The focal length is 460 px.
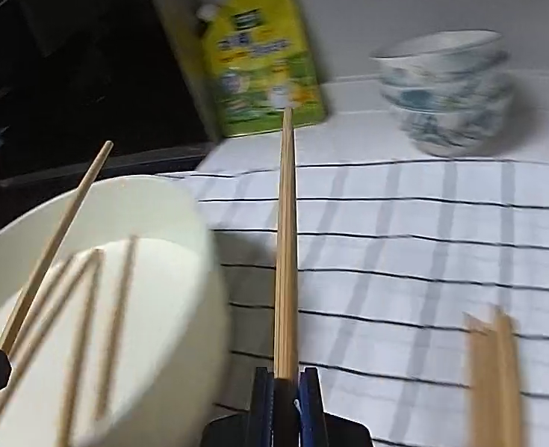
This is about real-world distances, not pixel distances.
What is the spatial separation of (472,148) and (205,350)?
0.958ft

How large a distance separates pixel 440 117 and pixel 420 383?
0.224 metres

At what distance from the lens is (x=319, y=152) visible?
476 mm

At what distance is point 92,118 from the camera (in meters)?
0.604

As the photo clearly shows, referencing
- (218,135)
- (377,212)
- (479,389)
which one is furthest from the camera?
(218,135)

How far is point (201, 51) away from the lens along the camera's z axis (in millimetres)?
532

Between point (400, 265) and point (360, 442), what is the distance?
23.0 cm

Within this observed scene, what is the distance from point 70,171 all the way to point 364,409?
626 mm

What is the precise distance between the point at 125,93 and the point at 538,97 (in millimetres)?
488

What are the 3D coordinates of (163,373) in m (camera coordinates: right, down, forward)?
(-0.049, 0.066, 0.192)

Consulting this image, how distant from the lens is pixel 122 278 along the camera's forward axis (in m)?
0.347

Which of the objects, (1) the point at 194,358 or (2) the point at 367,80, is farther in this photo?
(2) the point at 367,80

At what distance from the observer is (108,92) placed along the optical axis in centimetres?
56.2

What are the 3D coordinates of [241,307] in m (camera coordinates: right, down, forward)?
(-0.023, 0.059, 0.320)

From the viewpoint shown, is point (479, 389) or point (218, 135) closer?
point (479, 389)

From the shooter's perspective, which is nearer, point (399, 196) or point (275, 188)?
point (399, 196)

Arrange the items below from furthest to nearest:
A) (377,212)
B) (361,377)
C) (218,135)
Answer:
1. (218,135)
2. (377,212)
3. (361,377)

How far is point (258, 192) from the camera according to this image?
422mm

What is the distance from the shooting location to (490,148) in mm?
395

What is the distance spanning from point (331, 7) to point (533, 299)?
0.378 m

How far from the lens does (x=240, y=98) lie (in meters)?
0.549

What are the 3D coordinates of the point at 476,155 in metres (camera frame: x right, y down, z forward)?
(0.184, -0.067, 0.391)

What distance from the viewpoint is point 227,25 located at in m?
0.519
